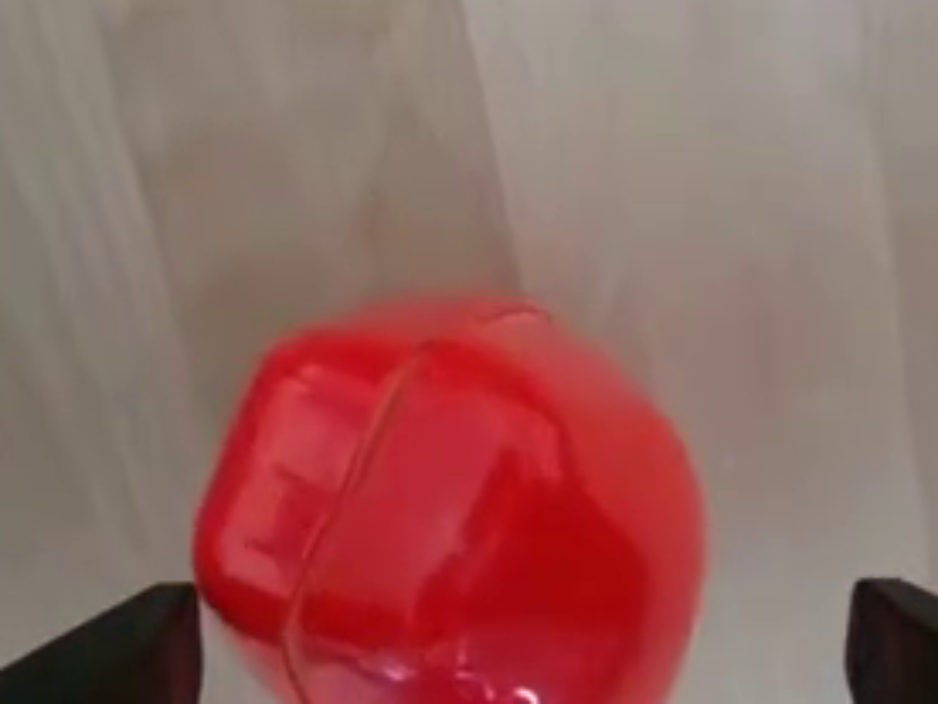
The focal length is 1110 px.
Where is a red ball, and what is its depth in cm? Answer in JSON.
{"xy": [450, 549], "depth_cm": 9.9}
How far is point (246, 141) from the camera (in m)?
0.14
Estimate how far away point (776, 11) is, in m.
0.13
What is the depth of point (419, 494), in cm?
10.0
